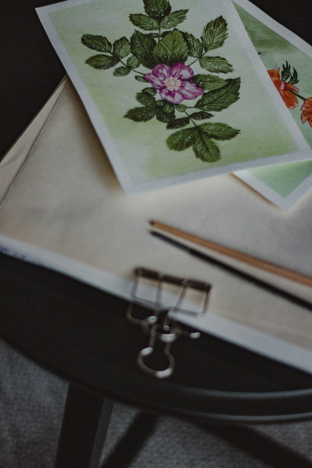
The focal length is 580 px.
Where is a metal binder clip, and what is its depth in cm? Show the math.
Position in the image: (162, 317)
Endpoints: (154, 376), (168, 275)
Span in the image = √((168 - 154)² + (376 - 275)²) = 102 px
Actual span ≈ 5.8 cm
Distance from the camera = focal length · actual span / span in the image = 580 · 5.8 / 102 = 33.0 cm
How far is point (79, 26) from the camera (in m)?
0.429
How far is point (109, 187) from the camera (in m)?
0.357
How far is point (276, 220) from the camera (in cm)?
35.6
